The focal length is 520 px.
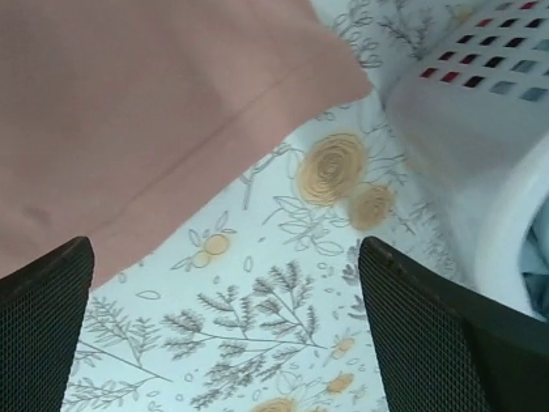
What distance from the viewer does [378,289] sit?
0.441 ft

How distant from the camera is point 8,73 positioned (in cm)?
15.9

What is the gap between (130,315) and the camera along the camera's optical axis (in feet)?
0.782

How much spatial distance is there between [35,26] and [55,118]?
3.2 cm

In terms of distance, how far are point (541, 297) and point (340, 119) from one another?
0.172m

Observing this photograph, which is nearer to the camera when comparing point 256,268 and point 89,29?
point 89,29

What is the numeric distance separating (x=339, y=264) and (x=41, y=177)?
168 mm

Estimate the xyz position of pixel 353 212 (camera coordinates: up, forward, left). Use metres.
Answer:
(-0.003, 0.273, -0.041)

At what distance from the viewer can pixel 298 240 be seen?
0.264 metres

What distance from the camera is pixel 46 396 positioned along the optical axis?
110 mm

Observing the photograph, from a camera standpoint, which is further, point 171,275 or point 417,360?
point 171,275

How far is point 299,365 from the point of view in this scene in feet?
1.065

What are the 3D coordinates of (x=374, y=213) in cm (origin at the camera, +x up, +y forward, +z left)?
(-0.4, 28.2, -5.3)

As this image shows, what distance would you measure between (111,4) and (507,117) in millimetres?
132

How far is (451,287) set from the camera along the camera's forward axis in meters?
0.108

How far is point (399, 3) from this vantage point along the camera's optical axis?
21.8 cm

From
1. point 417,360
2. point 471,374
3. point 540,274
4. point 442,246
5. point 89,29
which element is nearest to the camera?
point 471,374

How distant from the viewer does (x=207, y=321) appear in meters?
0.265

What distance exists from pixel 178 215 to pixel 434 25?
0.467ft

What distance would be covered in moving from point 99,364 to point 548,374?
0.223 m

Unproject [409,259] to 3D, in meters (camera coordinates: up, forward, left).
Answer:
(-0.013, 0.126, -0.032)

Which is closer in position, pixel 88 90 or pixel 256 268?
pixel 88 90

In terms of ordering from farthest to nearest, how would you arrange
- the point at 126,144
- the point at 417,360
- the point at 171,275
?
1. the point at 171,275
2. the point at 126,144
3. the point at 417,360
